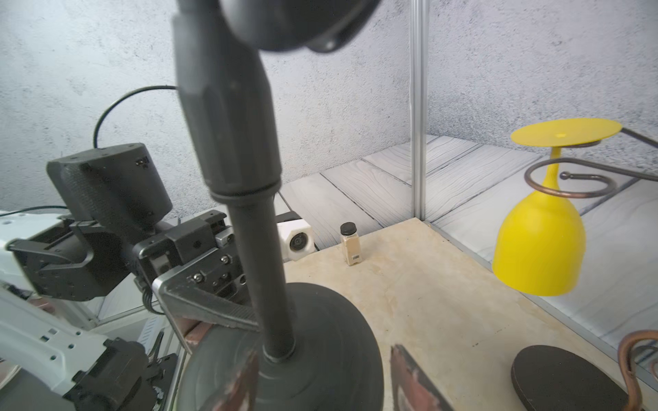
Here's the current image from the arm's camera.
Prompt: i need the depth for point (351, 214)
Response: 73.0 cm.

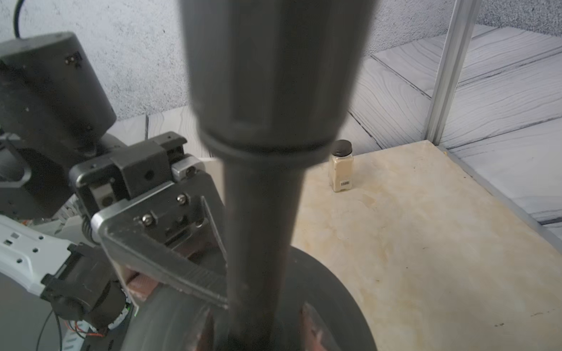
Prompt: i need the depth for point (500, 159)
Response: 52.6 cm.

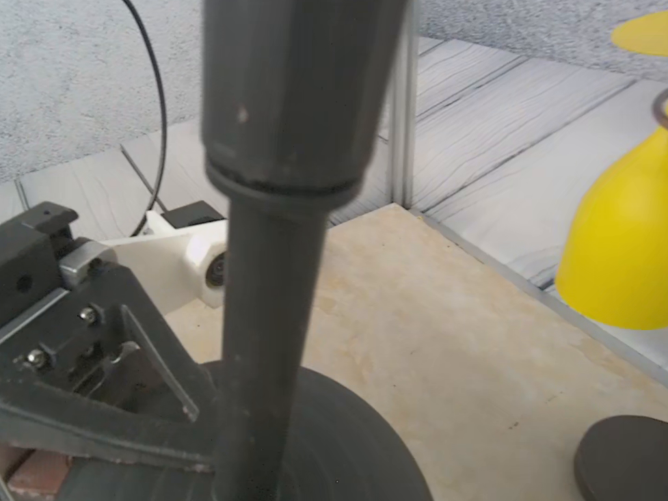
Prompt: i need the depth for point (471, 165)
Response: 70.0 cm.

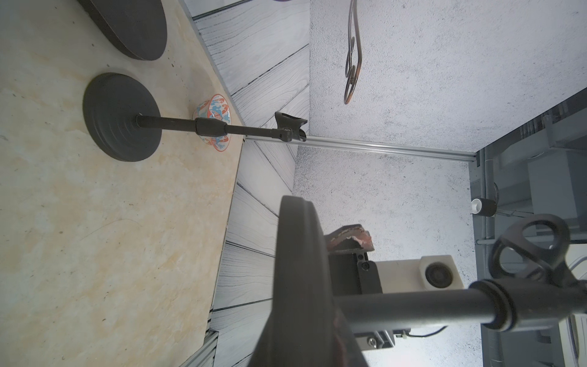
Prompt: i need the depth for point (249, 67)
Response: 56.7 cm.

